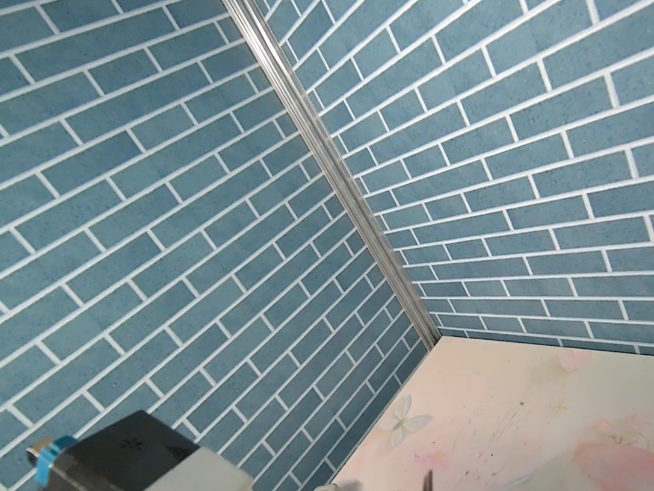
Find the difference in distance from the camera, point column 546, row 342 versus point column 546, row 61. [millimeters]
229 mm
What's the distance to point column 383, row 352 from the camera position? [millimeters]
862 mm
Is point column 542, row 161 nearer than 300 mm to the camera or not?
no
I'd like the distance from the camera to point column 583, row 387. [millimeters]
539 mm
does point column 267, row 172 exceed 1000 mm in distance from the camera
no
